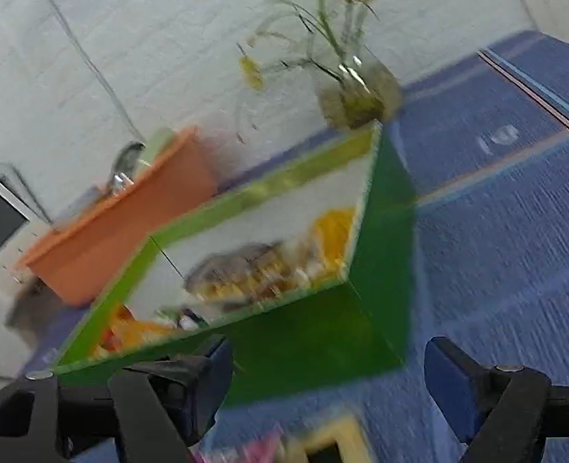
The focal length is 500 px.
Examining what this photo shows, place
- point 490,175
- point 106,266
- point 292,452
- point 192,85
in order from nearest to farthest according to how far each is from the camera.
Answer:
point 292,452 < point 490,175 < point 106,266 < point 192,85

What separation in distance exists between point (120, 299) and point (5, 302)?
46.1cm

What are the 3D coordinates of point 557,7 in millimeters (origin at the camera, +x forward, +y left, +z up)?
(640, -413, 347)

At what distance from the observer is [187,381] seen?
3.94 inches

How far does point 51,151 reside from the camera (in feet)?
2.956

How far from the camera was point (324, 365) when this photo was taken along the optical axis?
0.275 m

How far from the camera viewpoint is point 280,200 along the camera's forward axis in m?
0.467

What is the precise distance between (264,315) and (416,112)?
17.27 inches

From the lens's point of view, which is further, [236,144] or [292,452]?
[236,144]

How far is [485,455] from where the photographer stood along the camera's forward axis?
6.2 centimetres

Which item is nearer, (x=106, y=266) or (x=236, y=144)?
(x=106, y=266)

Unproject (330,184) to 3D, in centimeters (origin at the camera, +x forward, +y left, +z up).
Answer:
(44.4, -4.1, 4.1)

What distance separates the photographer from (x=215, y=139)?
84.2 centimetres

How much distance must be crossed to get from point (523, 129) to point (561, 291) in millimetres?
221

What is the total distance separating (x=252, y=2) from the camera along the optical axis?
72.3 cm

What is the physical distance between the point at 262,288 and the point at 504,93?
0.348 m

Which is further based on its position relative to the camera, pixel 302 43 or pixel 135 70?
pixel 135 70

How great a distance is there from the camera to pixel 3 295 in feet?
2.564

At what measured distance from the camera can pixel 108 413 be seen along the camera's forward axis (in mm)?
85

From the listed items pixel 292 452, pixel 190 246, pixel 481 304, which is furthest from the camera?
pixel 190 246

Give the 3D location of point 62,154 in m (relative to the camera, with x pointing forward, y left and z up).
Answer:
(0.901, 0.429, 0.144)

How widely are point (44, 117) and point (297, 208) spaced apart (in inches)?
25.57

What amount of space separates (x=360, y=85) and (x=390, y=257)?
389 millimetres
